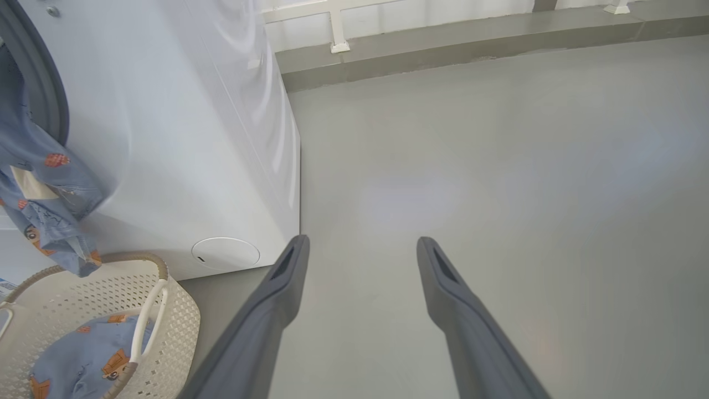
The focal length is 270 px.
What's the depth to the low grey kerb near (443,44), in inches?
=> 36.4 inches
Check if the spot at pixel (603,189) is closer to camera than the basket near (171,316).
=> no
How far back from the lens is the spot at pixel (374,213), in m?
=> 0.562 metres
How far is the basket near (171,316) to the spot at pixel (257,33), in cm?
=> 46.7 centimetres
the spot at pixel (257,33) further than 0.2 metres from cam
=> yes
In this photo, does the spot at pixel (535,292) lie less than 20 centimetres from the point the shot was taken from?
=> no
